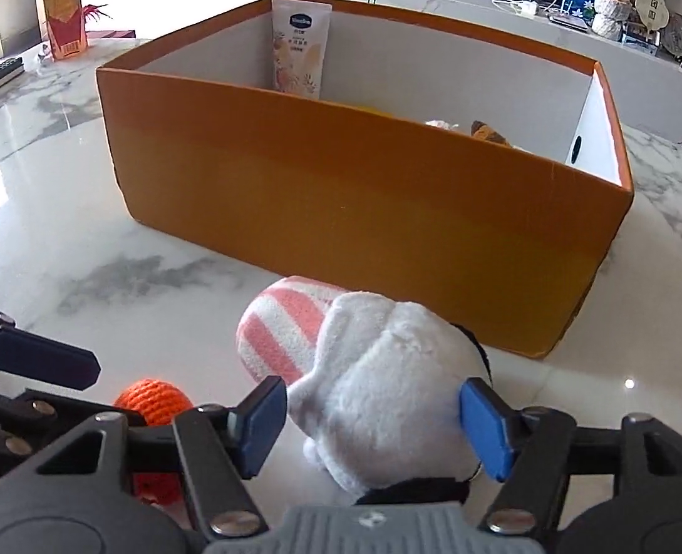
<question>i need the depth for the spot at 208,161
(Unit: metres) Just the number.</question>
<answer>0.242</answer>
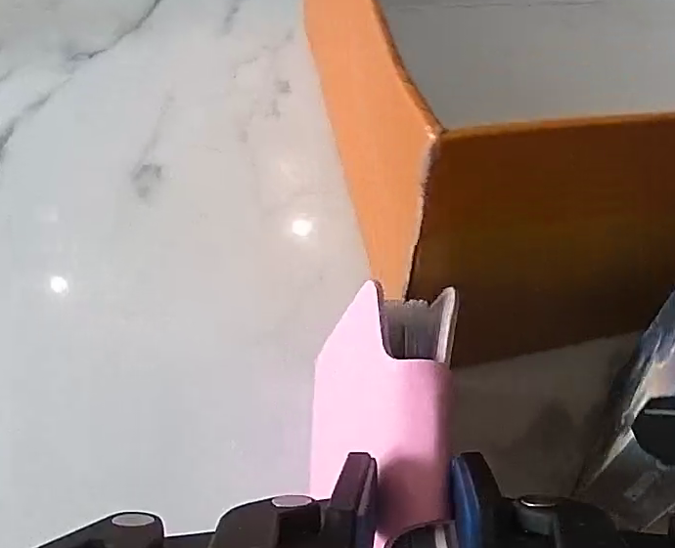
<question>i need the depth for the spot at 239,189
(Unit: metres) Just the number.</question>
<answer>0.305</answer>
